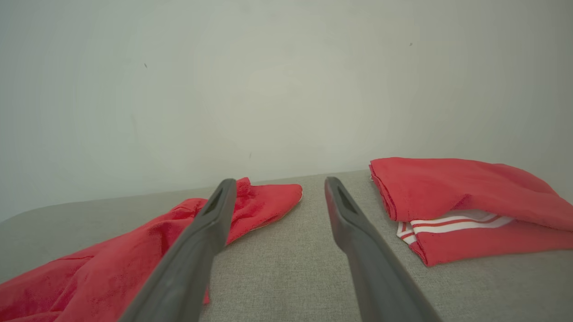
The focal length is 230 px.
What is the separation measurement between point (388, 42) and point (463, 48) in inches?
6.42

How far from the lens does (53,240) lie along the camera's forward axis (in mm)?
316

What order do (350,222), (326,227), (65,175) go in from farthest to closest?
(65,175)
(326,227)
(350,222)

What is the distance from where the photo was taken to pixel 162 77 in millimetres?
535

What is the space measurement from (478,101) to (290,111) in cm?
43.9

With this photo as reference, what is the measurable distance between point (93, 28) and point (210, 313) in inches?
25.56

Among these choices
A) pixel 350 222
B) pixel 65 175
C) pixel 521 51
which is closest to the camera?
pixel 350 222

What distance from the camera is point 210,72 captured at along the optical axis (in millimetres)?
528

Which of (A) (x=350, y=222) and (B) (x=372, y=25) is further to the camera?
(B) (x=372, y=25)

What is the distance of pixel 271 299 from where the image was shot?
19.5 cm

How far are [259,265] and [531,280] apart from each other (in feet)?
0.837

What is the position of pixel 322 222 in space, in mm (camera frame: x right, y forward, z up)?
(47, 286, -80)

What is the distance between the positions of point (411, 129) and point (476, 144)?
177 mm

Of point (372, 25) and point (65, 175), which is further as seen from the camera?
point (65, 175)

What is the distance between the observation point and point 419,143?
0.558 metres

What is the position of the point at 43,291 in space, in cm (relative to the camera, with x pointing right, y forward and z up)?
(-22.1, 18.3, -11.7)

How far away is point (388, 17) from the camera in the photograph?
0.473m

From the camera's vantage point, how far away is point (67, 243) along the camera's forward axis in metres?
0.304

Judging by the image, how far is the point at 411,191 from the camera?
0.265 meters

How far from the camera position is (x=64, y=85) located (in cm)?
54.7

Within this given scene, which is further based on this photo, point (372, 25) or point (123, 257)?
point (372, 25)

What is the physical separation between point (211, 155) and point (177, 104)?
14.6cm

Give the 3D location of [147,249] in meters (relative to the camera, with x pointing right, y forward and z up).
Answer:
(-0.129, 0.201, -0.082)
